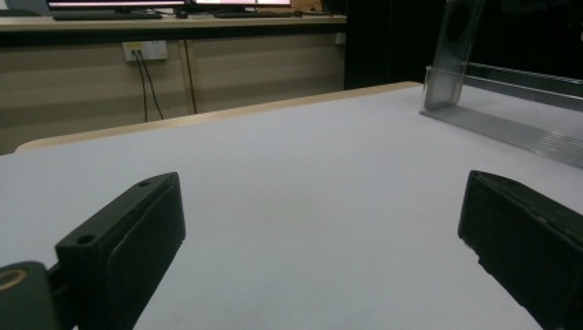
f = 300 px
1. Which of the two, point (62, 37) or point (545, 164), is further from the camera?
point (62, 37)
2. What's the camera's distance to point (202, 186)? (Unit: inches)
11.3 in
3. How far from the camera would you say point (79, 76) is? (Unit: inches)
47.5 in
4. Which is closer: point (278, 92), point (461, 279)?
point (461, 279)
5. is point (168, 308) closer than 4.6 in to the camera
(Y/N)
N
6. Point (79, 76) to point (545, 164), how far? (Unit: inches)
58.7 in
